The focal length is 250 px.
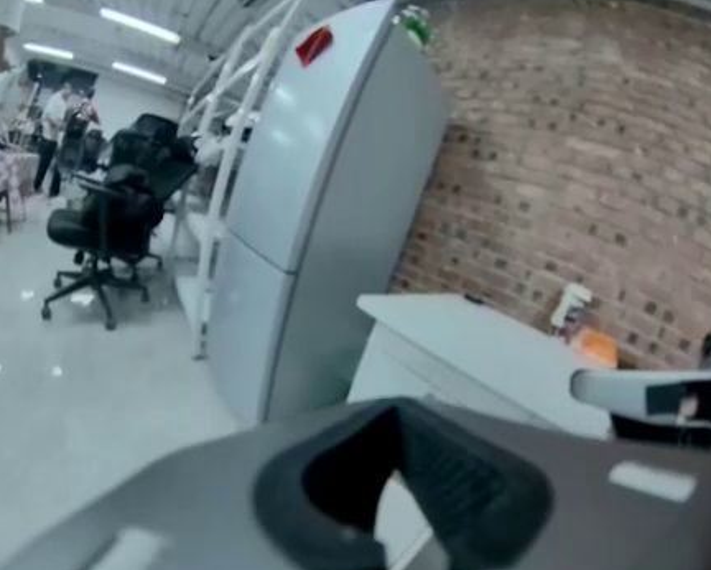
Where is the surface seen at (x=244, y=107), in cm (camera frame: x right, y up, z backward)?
(-46.3, 69.5, -83.7)

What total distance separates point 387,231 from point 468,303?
0.391m

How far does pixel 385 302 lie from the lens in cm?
49.4

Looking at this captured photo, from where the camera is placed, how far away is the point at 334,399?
1131 mm

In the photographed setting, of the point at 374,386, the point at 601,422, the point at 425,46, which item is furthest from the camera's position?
the point at 425,46

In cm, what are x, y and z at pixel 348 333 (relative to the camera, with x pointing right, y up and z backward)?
(-3.1, -19.5, -99.0)

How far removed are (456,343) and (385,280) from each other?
64.9 centimetres

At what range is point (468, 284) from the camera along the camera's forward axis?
894mm

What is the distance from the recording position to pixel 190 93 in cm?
356.4

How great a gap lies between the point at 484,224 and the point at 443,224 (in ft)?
0.567

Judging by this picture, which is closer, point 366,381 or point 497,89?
point 366,381

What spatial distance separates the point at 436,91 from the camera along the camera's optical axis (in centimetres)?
74.6

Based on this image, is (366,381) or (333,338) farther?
(333,338)

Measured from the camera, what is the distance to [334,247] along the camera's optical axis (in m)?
0.748

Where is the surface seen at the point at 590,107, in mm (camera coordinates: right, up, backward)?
(846, 663, -547)

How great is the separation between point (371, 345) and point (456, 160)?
86.6cm

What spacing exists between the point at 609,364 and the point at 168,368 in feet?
5.527

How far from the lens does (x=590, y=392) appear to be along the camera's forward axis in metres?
0.120

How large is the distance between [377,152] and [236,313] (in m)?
0.718

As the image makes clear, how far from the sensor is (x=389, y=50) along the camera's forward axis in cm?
53.8

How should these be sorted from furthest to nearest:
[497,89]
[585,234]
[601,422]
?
1. [497,89]
2. [585,234]
3. [601,422]

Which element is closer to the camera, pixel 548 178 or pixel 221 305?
pixel 548 178

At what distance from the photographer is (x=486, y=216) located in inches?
33.26
